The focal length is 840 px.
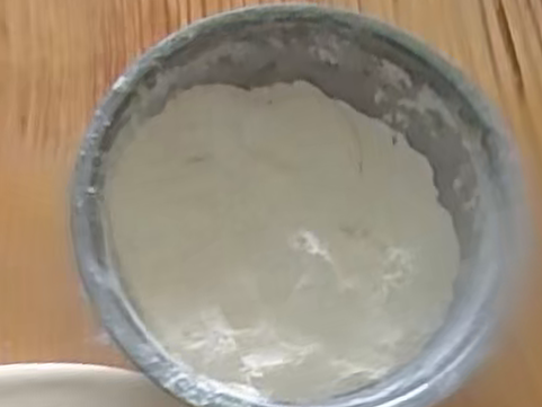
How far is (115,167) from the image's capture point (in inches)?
17.00

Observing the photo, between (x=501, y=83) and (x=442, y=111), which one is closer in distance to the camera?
(x=442, y=111)

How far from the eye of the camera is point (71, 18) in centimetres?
52.4

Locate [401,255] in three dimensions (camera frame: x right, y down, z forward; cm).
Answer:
(6.6, 2.6, 44.0)

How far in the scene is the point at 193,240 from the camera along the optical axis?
446 millimetres

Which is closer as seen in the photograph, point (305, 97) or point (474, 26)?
point (305, 97)

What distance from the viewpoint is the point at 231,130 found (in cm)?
47.4

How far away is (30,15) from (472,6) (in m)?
0.286

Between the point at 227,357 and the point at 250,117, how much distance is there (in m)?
0.138

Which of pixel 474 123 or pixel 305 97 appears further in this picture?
pixel 305 97

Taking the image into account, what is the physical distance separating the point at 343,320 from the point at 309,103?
0.129m

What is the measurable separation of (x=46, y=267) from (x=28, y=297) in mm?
19

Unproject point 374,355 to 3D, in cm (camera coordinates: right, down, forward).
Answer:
(5.1, 7.5, 43.4)

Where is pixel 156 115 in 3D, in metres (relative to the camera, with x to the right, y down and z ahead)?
(-0.062, -0.047, 0.450)

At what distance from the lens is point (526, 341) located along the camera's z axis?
47.1 centimetres

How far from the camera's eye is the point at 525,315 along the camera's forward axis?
1.549 ft

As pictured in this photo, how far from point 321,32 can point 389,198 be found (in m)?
0.100

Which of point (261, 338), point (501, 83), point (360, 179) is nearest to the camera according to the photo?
point (261, 338)

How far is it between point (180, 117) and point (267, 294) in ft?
0.352

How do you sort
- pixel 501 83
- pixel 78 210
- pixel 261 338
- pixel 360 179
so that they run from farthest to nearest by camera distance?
pixel 501 83 → pixel 360 179 → pixel 261 338 → pixel 78 210

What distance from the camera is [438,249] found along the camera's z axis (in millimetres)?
457

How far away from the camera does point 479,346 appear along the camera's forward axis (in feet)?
1.298

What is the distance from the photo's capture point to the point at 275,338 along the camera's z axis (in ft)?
1.429
